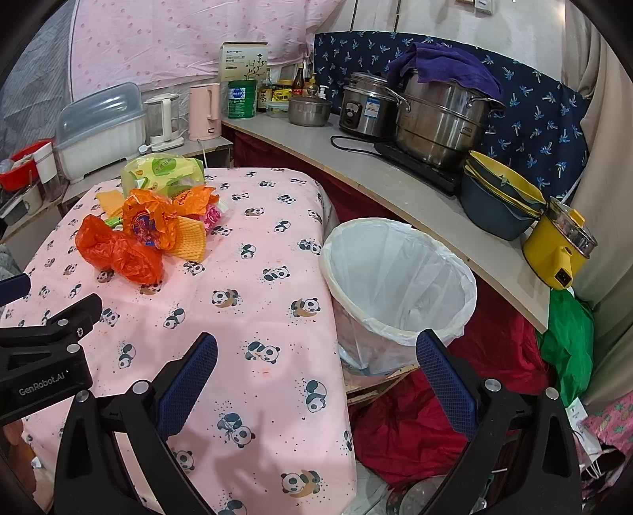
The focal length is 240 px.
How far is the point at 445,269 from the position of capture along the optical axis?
401 millimetres

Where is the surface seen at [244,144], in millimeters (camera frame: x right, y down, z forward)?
(-303, -498, 888)

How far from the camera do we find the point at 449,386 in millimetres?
74

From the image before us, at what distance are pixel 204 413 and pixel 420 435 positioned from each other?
0.736 meters

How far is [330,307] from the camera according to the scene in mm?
305

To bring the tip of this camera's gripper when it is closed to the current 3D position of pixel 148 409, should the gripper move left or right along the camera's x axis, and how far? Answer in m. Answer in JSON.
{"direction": "left", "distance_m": 0.056}

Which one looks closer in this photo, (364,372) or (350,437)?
(350,437)

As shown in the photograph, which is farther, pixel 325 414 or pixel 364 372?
pixel 364 372

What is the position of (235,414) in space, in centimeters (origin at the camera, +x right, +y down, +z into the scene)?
(-7.9, 14.1, 19.4)

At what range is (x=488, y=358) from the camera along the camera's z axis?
1.630 feet

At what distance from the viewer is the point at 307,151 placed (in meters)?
0.638

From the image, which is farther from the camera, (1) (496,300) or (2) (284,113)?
(2) (284,113)

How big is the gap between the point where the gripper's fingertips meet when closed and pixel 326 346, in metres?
0.144

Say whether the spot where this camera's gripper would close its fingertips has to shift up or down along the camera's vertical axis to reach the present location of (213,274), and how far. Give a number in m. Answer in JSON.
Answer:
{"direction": "up", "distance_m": 0.025}

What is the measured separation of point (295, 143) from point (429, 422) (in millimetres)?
982

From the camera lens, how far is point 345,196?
0.614m

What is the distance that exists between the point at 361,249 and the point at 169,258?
0.340 metres

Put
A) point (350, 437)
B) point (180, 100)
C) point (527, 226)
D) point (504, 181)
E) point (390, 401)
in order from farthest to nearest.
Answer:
point (180, 100)
point (390, 401)
point (527, 226)
point (504, 181)
point (350, 437)

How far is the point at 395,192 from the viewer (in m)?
0.518

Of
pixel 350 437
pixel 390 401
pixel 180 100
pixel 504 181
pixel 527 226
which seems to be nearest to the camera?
pixel 350 437

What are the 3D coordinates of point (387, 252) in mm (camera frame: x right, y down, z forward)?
(138, -27, 480)

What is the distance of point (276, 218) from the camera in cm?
42.7

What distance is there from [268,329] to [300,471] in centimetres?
16.1

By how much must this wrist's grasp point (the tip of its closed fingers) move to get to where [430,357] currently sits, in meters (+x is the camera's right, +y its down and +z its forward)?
(0.047, 0.002, -0.037)

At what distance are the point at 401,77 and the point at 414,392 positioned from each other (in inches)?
38.89

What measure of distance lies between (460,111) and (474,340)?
0.593 meters

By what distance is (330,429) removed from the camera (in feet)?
0.651
